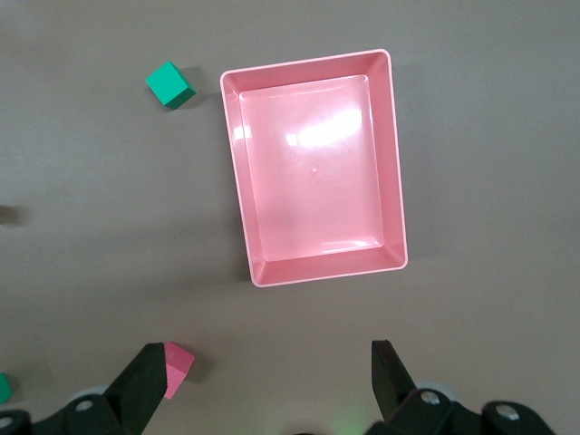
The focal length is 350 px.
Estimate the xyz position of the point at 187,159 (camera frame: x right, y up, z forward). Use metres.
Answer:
(-0.181, 0.104, 0.606)

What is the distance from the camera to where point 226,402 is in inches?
26.95

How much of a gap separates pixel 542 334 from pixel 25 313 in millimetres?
975

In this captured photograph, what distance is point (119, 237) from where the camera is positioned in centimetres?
63.1

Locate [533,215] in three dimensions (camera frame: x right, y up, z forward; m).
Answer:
(0.427, 0.007, 0.615)

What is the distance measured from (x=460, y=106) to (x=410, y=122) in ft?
0.290

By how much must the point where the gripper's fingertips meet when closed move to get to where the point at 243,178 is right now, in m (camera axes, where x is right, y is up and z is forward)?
(-0.066, 0.124, 0.391)

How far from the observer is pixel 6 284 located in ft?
2.124

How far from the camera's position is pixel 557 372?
665 millimetres

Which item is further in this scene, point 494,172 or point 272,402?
point 272,402

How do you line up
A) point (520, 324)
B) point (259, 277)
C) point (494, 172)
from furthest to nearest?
point (520, 324), point (494, 172), point (259, 277)

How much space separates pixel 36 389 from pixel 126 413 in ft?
2.533

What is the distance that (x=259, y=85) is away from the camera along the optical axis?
0.557 metres

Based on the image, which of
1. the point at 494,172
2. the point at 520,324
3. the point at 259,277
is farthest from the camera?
the point at 520,324

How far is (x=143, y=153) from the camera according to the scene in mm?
605

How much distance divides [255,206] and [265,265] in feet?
0.347

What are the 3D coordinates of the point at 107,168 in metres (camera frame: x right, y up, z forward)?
(-0.323, 0.089, 0.610)

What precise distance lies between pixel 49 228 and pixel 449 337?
0.765 metres

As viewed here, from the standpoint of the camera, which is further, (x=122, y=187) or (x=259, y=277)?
(x=122, y=187)

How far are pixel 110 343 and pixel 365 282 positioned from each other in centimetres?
49.8

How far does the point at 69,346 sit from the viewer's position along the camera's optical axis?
0.668 meters

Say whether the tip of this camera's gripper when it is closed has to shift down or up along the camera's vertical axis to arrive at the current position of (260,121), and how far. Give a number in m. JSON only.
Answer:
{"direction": "up", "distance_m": 0.224}

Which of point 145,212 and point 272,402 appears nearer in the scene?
point 145,212

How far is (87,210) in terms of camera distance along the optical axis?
2.043ft

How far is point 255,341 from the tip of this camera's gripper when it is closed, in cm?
53.0

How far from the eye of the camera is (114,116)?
0.595 m

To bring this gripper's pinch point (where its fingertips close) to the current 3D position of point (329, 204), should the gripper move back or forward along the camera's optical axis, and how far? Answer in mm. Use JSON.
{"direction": "forward", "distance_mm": 451}
